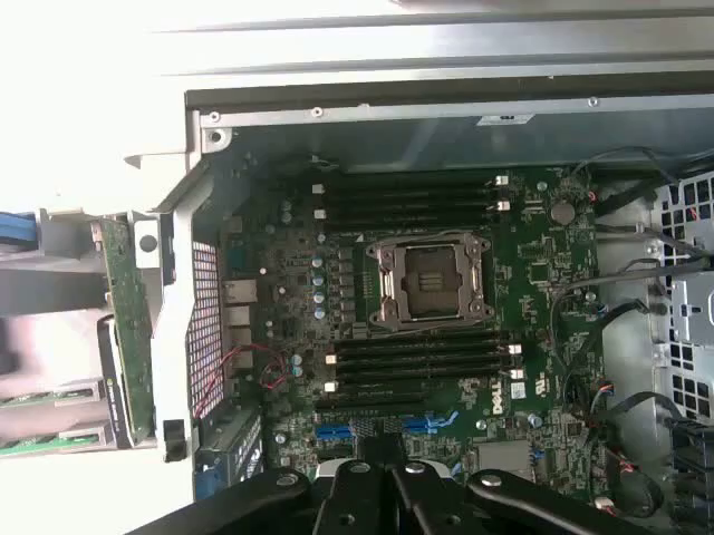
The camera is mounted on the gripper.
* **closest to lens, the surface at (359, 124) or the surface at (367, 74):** The surface at (359, 124)
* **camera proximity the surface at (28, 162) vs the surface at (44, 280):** The surface at (44, 280)
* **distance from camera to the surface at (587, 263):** 37 cm
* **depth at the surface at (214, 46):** 38 cm
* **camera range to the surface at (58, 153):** 38 cm
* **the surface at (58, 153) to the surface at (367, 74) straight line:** 28 cm
